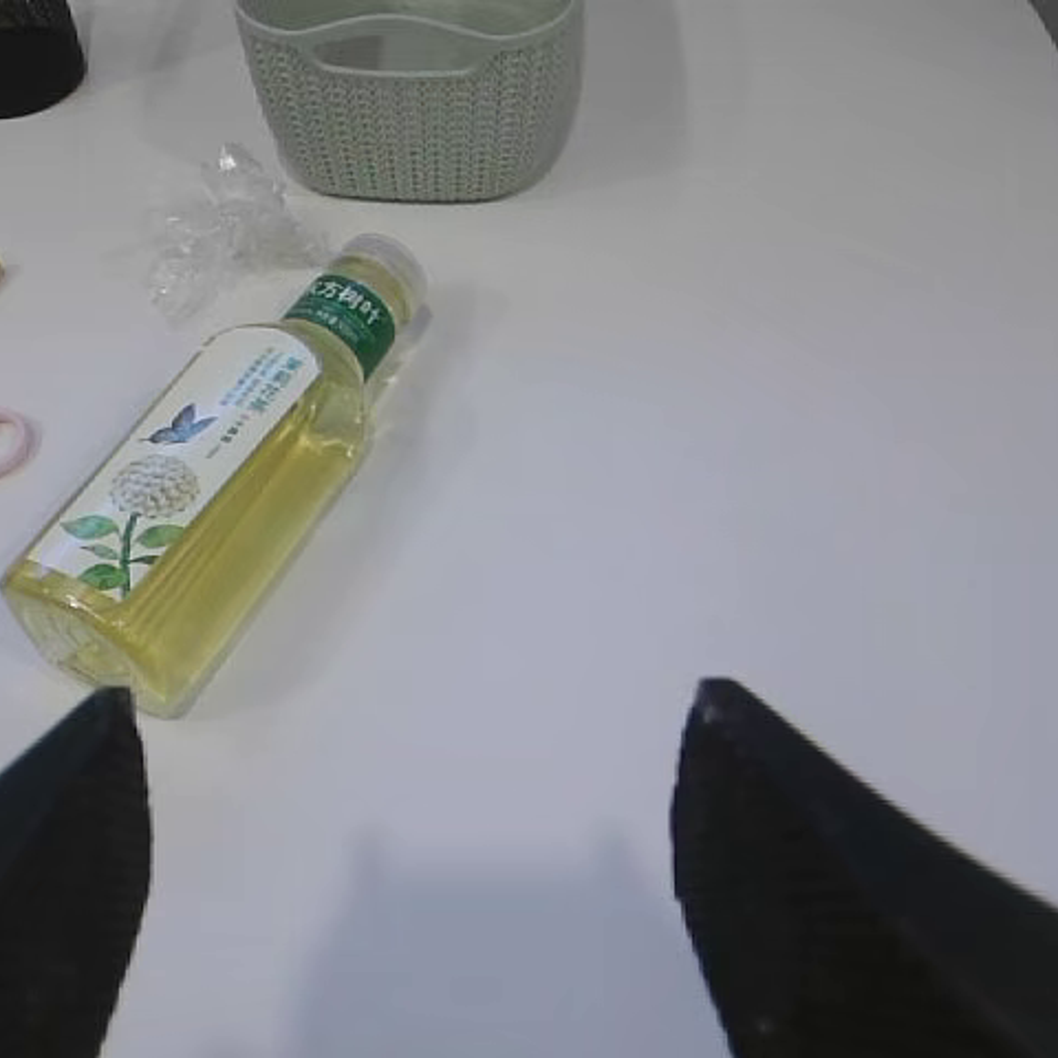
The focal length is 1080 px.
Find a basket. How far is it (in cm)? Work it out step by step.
Position in the image: (395, 100)
Endpoints: (261, 101), (576, 101)
Size in the image = 576 - 261 = 315 px
Actual size ≈ 14.2 cm
Depth = focal length · actual size / size in the image = 1080 · 14.2 / 315 = 48.7 cm
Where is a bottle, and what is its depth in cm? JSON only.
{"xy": [135, 589], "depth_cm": 32.2}
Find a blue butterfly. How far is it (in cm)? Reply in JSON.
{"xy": [184, 428], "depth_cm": 35.9}
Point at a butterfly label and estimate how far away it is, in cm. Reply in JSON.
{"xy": [252, 373], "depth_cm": 37.3}
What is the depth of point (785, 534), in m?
0.396
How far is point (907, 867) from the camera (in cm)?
8.1
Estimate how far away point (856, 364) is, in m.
0.444
